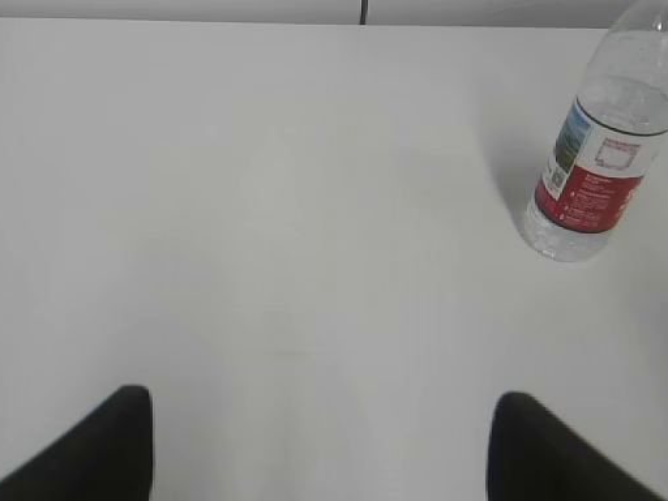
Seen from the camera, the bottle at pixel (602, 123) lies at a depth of 39.6 cm.
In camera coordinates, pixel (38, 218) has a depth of 47.9 cm.
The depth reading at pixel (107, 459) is 8.8 cm.
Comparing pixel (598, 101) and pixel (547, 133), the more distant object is pixel (547, 133).
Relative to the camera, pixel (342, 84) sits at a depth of 62.9 cm.
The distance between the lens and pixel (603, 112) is 39.4 cm.
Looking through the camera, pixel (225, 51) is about 65.8 cm away.
